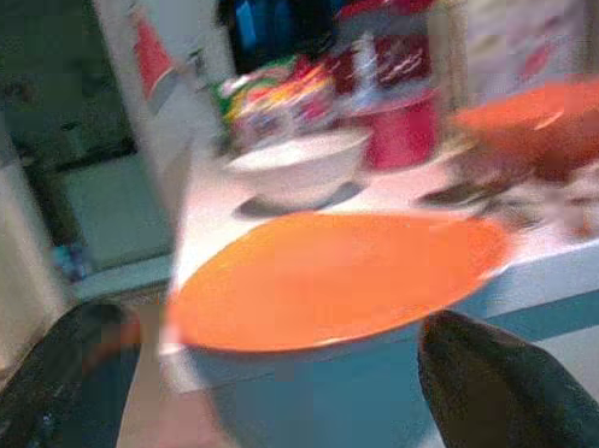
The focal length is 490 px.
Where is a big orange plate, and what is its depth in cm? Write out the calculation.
Location: (312, 280)
Opposite edges: (178, 292), (505, 263)
Size in the image = √((505 − 178)² + (292 − 263)²) = 328 px
True size ≈ 22.3 cm
Depth = focal length × true size ÷ size in the image = 490 × 22.3 ÷ 328 = 33.3 cm
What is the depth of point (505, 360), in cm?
7.4
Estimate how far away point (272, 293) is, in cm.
35.9
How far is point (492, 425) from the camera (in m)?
0.08
